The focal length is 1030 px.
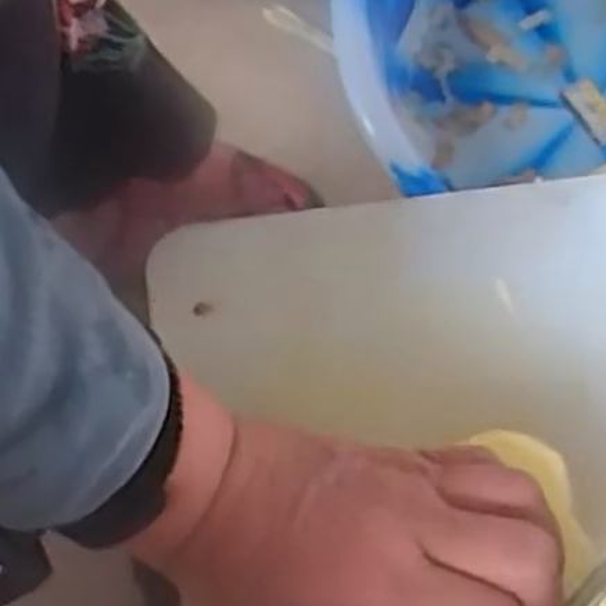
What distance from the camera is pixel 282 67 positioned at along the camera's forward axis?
73.3 cm

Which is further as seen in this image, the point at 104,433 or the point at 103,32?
the point at 103,32

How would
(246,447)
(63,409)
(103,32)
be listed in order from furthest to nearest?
(103,32), (246,447), (63,409)

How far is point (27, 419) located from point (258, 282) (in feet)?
0.497

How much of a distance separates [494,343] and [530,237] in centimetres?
4.5

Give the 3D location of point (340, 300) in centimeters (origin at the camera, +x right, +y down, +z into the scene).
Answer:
(1.5, -0.1, 40.4)

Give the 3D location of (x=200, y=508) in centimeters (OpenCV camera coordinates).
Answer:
(-3.3, 6.6, 33.1)

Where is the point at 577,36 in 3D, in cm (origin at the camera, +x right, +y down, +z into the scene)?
(20.4, -19.7, 76.0)

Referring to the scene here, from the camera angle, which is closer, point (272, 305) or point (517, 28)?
point (272, 305)

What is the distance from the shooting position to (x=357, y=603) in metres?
0.313

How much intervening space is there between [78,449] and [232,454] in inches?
2.83

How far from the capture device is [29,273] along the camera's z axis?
0.870ft

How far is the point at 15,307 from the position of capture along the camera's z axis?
26.1 cm

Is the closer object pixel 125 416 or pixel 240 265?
pixel 125 416

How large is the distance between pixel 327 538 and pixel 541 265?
15.1cm

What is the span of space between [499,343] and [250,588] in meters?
0.141

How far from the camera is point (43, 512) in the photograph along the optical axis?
0.293 meters

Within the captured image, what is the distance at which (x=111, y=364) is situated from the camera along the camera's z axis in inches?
11.24

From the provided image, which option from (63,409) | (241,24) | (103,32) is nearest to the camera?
(63,409)

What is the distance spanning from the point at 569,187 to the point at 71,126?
9.03 inches

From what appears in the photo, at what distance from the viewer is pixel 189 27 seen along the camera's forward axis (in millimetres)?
729

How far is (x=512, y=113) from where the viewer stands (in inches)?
28.53

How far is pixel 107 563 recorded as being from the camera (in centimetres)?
65.4
